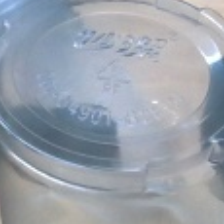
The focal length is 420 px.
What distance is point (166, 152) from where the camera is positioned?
71 mm

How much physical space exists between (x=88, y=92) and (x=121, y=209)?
0.021 metres

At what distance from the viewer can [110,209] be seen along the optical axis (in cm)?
7.3

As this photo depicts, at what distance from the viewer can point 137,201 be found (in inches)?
2.84

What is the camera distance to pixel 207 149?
0.073m

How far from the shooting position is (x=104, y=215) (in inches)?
2.90

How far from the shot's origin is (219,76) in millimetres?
81

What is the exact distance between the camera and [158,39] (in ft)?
0.279

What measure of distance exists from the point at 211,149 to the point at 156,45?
2.4 centimetres

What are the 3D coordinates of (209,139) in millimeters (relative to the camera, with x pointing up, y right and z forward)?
(-4, 16, 73)

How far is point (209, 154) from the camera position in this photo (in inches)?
2.85

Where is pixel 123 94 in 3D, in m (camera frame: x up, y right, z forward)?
(0.003, 0.002, 0.077)

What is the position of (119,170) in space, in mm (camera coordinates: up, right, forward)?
(-9, 1, 68)

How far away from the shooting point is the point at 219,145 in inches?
2.90
